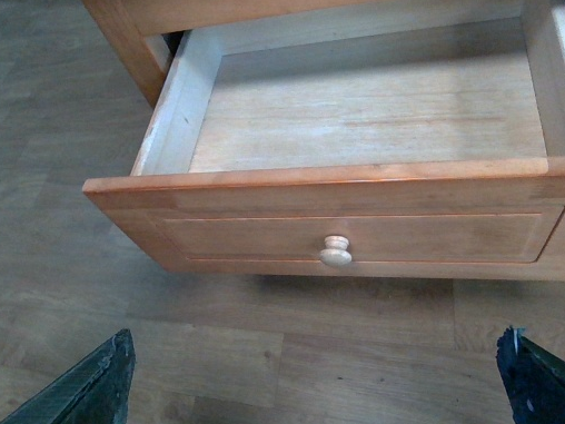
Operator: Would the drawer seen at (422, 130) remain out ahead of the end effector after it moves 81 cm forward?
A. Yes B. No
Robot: B
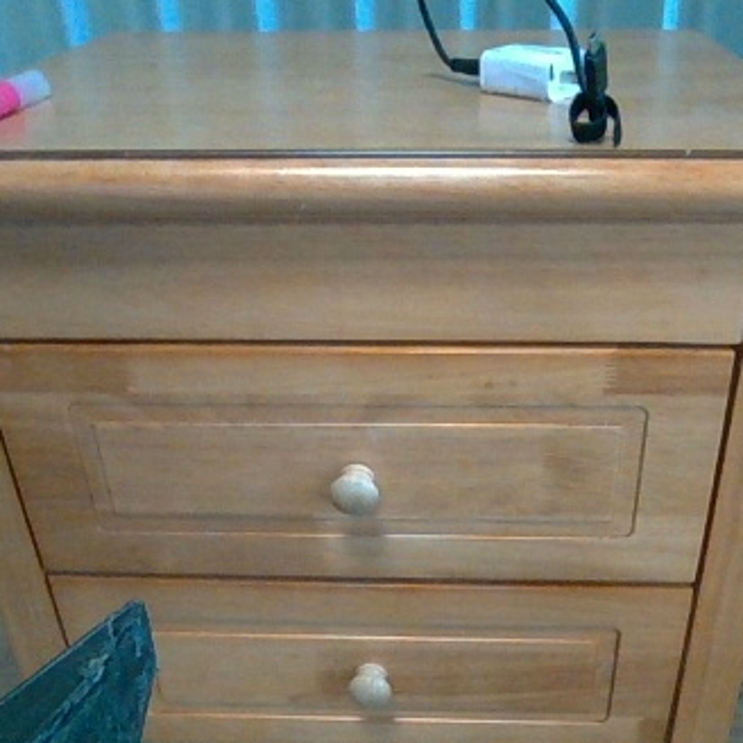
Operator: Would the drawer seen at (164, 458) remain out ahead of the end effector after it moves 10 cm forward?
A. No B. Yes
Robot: B
